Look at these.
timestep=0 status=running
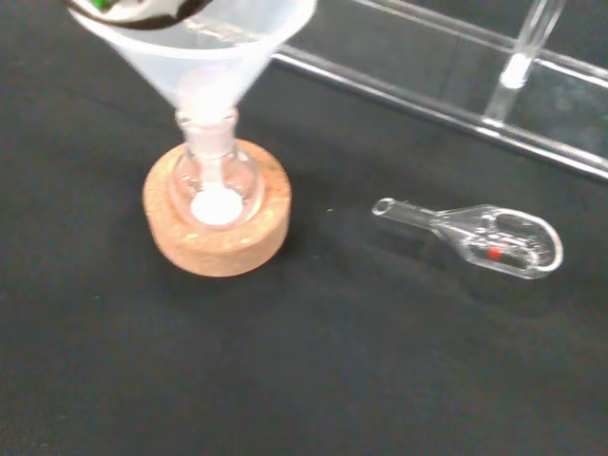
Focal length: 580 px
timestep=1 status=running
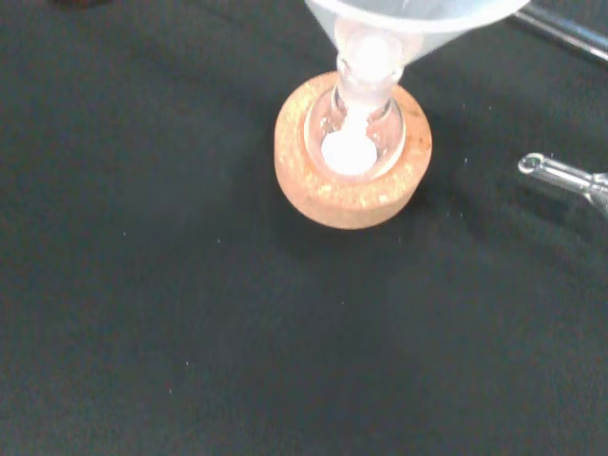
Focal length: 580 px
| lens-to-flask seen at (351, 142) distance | 280mm. |
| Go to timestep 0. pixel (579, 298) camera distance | 336mm. |
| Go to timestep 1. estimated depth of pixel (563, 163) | 316mm. |
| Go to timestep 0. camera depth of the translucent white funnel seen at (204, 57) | 200mm. |
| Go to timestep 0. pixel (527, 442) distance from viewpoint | 290mm. |
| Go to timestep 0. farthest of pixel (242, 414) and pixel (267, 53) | Pixel (242, 414). |
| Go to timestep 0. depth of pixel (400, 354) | 308mm. |
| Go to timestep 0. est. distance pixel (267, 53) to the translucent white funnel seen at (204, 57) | 25mm. |
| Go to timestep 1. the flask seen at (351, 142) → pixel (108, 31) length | 162mm. |
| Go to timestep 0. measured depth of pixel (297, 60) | 421mm. |
